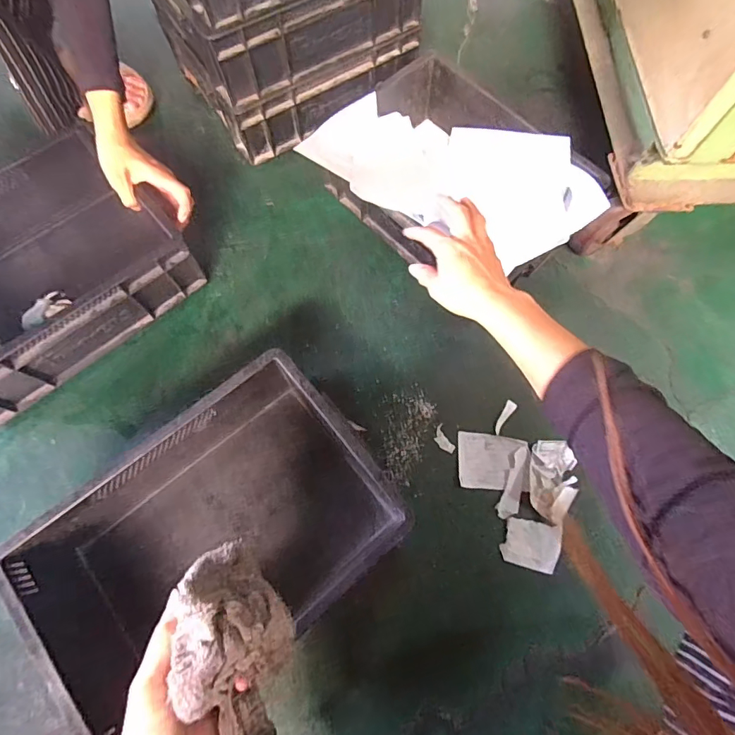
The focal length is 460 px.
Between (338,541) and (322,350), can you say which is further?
(322,350)

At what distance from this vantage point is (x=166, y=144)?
0.777 metres

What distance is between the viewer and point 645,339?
0.647 m

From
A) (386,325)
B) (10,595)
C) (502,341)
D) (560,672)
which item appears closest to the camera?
(502,341)

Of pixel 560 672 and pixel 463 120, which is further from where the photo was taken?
pixel 463 120

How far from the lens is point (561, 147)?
1.978ft

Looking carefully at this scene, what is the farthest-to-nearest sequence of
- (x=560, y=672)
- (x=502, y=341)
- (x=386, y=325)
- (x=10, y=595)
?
(x=386, y=325) → (x=560, y=672) → (x=10, y=595) → (x=502, y=341)

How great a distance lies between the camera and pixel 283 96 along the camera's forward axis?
0.668m

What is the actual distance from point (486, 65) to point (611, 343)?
23.24 inches

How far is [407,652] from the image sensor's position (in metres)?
0.549

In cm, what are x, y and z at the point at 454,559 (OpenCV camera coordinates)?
(10.8, 23.3, 57.2)

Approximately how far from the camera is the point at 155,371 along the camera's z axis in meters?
0.647

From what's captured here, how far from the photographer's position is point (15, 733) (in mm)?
527

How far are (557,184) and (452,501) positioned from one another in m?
0.466

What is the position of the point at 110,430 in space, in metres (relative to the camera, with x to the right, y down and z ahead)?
(-0.329, 0.079, 0.626)

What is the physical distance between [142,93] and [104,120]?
0.792ft

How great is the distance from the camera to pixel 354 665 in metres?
0.543

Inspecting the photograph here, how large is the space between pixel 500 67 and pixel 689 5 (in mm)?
463

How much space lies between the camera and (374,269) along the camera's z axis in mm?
690

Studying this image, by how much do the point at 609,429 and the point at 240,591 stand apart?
0.285 m

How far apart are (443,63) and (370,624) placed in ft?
2.521

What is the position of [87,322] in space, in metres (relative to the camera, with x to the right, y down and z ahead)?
(-0.345, -0.058, 0.594)
